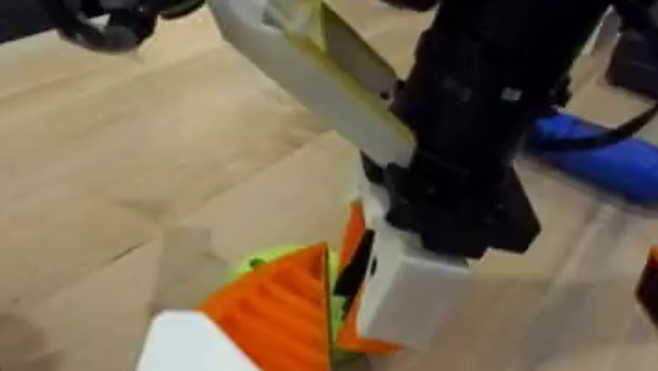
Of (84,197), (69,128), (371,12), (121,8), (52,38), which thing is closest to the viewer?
(121,8)

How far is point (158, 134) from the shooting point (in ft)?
1.811

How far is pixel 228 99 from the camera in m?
0.617

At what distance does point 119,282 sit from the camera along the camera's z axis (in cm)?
40.3

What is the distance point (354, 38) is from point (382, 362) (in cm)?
18.2

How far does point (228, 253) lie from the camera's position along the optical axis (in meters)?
0.439

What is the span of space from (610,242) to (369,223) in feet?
0.922

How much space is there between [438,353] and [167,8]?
0.247 m

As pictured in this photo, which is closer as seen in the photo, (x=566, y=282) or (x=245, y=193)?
(x=566, y=282)

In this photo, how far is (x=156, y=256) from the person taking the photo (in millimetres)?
426

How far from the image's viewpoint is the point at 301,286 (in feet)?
0.481

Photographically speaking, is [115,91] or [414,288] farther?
[115,91]

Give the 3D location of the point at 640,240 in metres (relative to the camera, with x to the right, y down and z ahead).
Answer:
(0.235, 0.042, 0.507)

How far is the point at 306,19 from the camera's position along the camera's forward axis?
264 mm

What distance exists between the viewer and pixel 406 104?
0.285 m

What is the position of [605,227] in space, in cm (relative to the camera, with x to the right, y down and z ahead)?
(21.1, 3.2, 51.5)

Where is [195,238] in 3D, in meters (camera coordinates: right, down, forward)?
(-0.089, 0.035, 0.447)

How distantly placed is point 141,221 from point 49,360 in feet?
0.419

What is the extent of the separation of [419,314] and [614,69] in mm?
559

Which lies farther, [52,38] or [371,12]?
[371,12]

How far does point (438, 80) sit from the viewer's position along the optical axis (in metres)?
0.268

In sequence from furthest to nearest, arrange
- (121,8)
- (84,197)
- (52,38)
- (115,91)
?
(52,38)
(115,91)
(84,197)
(121,8)

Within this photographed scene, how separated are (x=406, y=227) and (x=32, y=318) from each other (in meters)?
0.228
